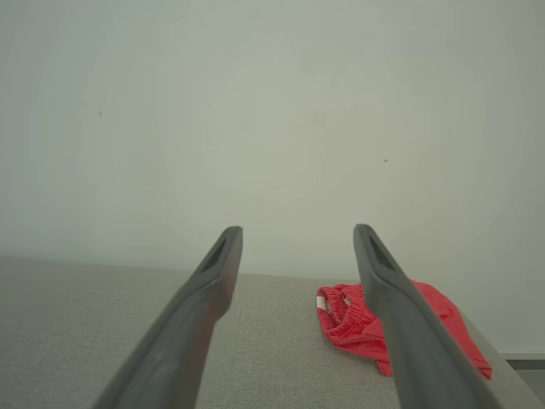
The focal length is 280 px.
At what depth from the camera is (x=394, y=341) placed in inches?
2.67

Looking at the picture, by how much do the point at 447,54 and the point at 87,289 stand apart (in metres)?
0.73

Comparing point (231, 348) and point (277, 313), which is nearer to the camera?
point (231, 348)

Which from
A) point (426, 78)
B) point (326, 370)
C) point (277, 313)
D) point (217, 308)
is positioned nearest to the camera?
point (217, 308)

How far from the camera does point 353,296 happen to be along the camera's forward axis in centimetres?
33.3

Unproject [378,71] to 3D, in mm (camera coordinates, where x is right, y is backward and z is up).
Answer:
(204, -526, 256)

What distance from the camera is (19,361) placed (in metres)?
0.28

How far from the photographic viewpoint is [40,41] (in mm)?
583

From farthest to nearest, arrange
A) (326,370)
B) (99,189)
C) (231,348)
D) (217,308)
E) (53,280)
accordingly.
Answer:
(99,189)
(53,280)
(231,348)
(326,370)
(217,308)

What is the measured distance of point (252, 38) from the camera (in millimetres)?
540

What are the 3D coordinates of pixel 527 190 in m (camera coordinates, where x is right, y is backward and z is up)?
(0.562, -0.538, 0.034)

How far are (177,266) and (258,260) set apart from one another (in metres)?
0.18

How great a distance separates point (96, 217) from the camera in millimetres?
650

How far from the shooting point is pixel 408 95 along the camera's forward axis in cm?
52.9

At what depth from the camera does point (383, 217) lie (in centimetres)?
58.6

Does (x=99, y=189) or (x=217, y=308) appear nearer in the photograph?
(x=217, y=308)

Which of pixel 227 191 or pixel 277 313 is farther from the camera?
pixel 227 191

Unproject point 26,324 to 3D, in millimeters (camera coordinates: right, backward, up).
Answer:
(-282, -332, -138)

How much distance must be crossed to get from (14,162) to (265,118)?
54.3cm

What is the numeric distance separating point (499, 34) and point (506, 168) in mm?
262

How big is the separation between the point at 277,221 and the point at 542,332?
76.4 centimetres

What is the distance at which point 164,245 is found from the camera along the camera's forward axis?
65.1cm

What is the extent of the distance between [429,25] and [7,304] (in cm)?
78.9
